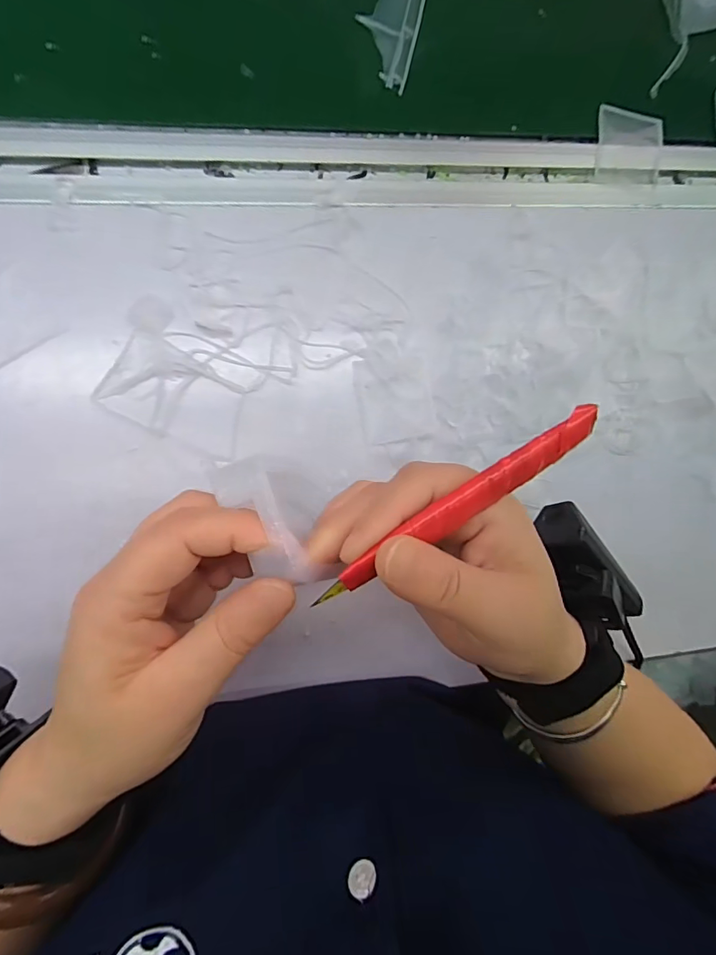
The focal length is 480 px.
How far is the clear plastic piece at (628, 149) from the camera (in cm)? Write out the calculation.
Edges: (621, 108), (621, 184)
True size ≈ 5.0 cm
Size in the image = 184 − 108 = 76 px
Depth = focal length × true size / size in the image = 480 × 5.0 / 76 = 31.6 cm
